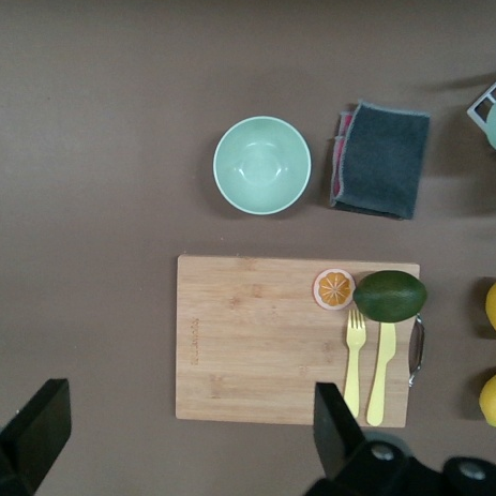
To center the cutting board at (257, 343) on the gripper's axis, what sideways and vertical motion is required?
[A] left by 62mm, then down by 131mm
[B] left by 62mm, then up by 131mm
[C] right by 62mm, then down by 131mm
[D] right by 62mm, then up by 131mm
[C] right by 62mm, then down by 131mm
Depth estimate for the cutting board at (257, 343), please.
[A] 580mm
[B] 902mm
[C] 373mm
[A] 580mm
